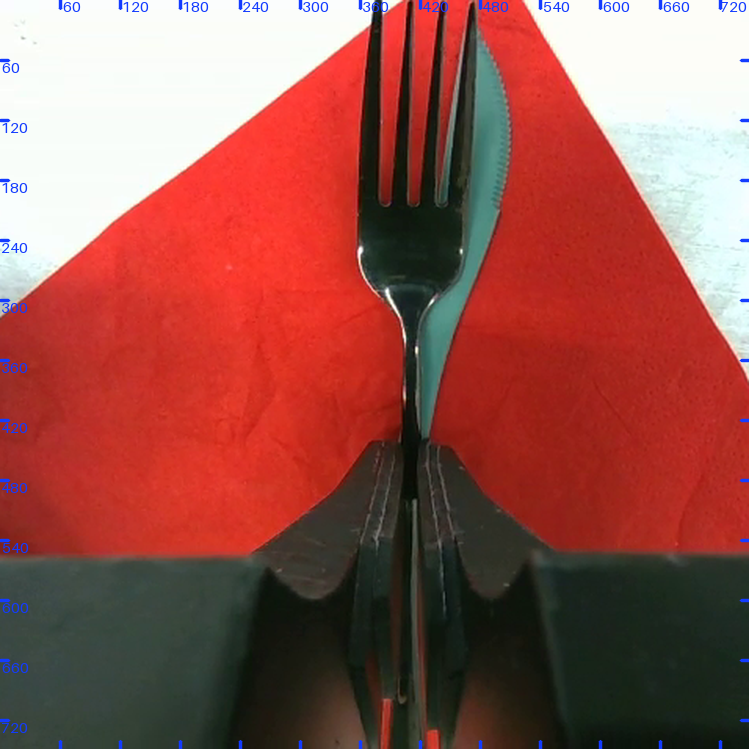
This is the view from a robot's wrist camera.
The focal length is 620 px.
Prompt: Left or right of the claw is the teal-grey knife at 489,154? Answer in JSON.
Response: {"value": "right"}

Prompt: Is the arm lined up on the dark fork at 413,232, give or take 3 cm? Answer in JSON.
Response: {"value": false}

